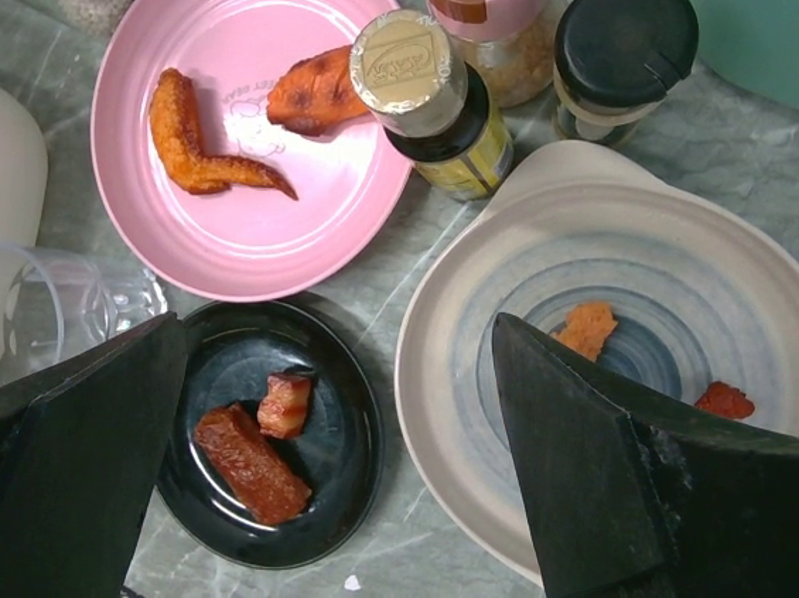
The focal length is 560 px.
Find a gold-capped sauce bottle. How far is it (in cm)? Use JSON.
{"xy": [439, 105], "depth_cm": 14.8}
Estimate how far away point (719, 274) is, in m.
0.241
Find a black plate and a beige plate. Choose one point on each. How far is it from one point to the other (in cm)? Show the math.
Black plate: at (344, 450), depth: about 30.1 cm
Beige plate: at (630, 345), depth: about 25.4 cm
Difference in the image plane: about 14.7 cm
Depth difference = 30.1 - 25.4 = 4.7 cm
Total distance = sqrt(difference in the image plane^2 + depth difference^2) = sqrt(14.7^2 + 4.7^2) = 15.4 cm
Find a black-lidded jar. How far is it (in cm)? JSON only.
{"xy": [622, 54], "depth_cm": 16.9}
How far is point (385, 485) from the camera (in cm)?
30.1
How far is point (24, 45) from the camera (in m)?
0.382
